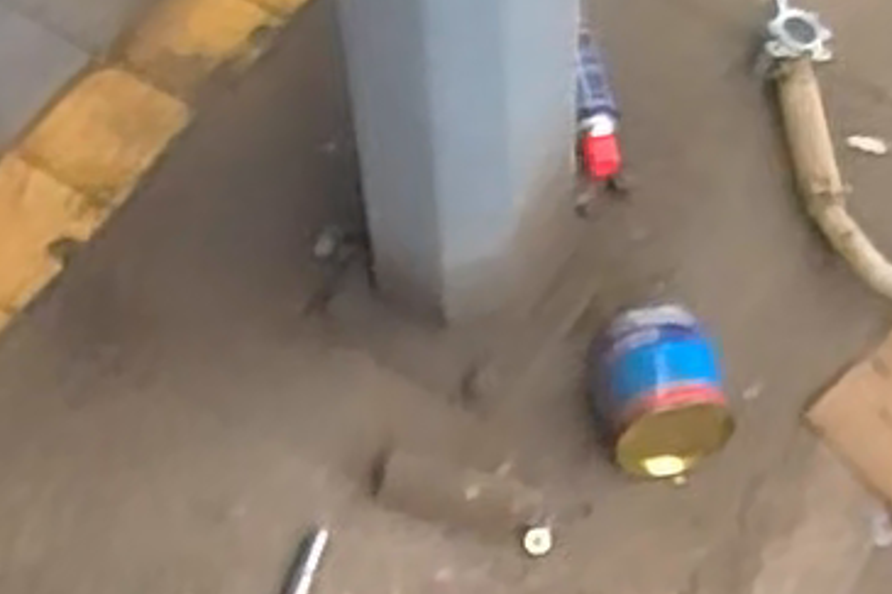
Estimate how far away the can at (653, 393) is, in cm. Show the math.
Endpoints: (662, 304), (662, 482)
Actual size ≈ 16.8 cm
Size in pixels = 482 - 304 = 178 px
Focal length ≈ 1680 px
Depth = focal length * actual size / size in pixels = 1680 * 16.8 / 178 = 158.6 cm
